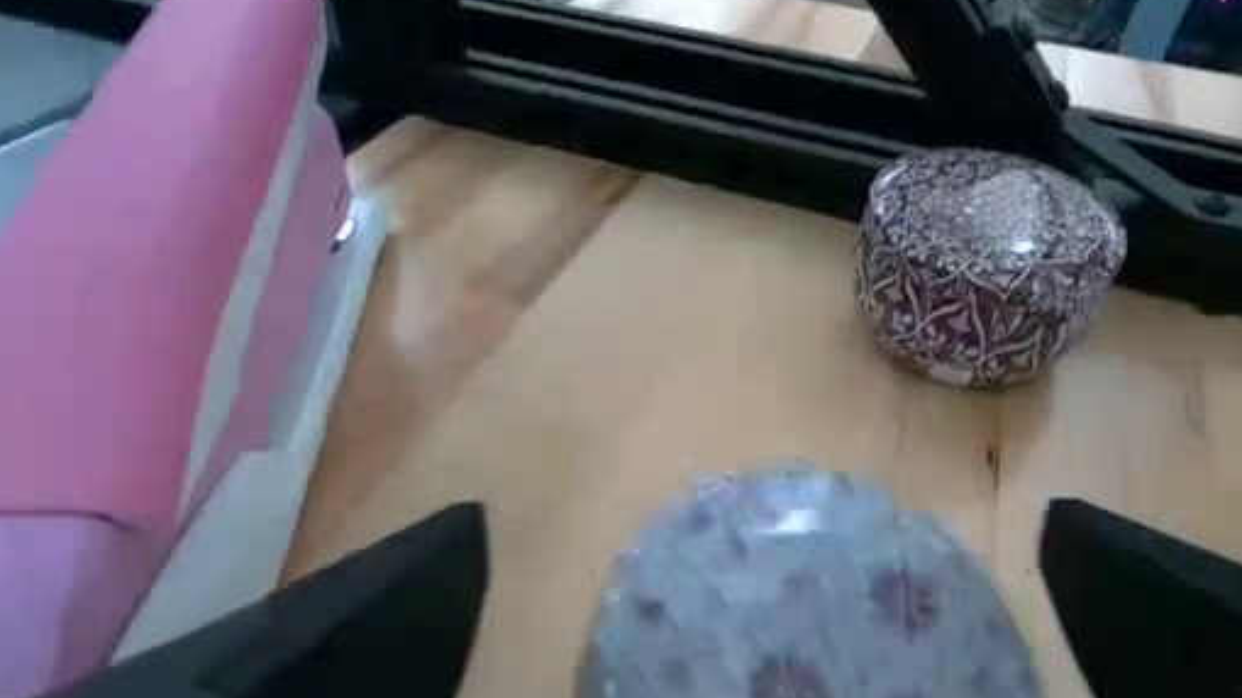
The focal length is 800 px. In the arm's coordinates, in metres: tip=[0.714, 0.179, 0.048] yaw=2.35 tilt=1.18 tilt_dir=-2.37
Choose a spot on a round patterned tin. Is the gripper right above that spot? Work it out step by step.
Round patterned tin: pixel (808, 672)
Spot straight below the gripper: (772, 535)
Offset right in the picture ≈ 0.002 m
Offset up in the picture ≈ -0.023 m
Picture right, in the arm's axes = (cos(yaw), sin(yaw)) = (cos(2.35), sin(2.35)) = (-0.703, 0.711)
Picture up, in the arm's axes = (-sin(yaw), cos(yaw)) = (-0.711, -0.703)
Move = offset right × picture right + offset up × picture up = 0.002 × (-0.703, 0.711) + (-0.023) × (-0.711, -0.703) = (0.015, 0.018) m
Target = tip + move = (0.714, 0.179) + (0.015, 0.018) = (0.729, 0.197) m
Length of the move = √(0.015² + 0.018²) = 0.023 m
Lined up (within 0.02 m)? 0.023 ≥ 0.02, so no
